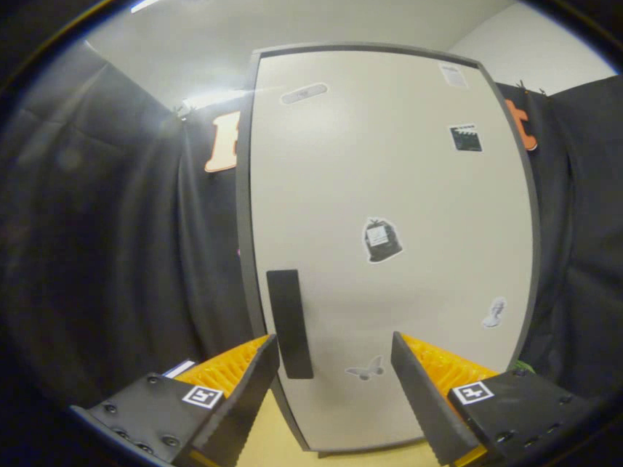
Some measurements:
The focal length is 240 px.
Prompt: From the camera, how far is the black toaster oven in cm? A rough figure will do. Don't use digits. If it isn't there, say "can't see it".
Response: can't see it

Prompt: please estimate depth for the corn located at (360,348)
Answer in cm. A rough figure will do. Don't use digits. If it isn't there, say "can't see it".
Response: can't see it

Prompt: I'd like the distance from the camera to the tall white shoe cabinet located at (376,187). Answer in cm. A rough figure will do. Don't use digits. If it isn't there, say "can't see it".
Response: Twenty-three centimetres.

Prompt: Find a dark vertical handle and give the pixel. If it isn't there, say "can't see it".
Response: (291,324)

